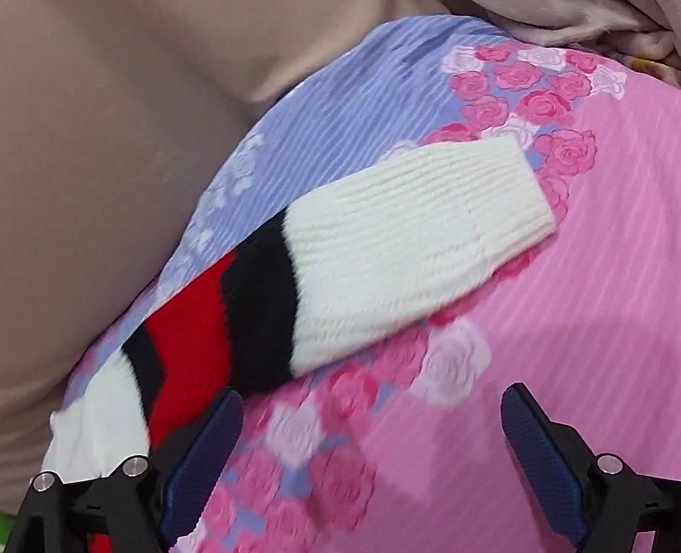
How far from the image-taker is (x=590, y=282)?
0.10m

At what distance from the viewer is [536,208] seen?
5.00 inches

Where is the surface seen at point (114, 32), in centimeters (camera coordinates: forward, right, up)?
(24.4, -22.6, 23.9)

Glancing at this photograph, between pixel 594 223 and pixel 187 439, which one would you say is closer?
pixel 187 439

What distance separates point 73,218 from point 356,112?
1.062 ft

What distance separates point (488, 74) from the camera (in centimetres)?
19.0

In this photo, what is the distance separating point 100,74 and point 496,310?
0.39 meters

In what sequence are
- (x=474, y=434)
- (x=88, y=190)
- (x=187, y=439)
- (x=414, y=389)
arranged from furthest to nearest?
1. (x=88, y=190)
2. (x=414, y=389)
3. (x=474, y=434)
4. (x=187, y=439)

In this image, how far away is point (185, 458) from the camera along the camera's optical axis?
7.2 cm

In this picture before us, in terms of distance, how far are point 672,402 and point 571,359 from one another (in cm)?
3.8

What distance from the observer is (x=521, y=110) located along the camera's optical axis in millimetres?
162

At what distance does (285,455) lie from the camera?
14.4cm

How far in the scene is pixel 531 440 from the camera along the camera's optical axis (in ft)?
0.25

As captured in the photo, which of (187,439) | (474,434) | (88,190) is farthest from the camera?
(88,190)

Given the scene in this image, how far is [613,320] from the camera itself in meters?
0.09

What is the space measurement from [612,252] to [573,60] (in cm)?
14.1

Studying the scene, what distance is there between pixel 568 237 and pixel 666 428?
0.259 ft

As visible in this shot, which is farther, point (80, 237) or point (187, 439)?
point (80, 237)

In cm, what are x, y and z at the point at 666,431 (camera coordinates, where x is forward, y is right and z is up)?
(6.4, 9.0, -4.3)

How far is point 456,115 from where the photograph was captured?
0.611ft

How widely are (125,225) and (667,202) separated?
0.46 m

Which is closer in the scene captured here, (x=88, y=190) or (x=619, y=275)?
(x=619, y=275)

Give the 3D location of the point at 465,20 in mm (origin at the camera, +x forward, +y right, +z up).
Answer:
(224, 93, 205)
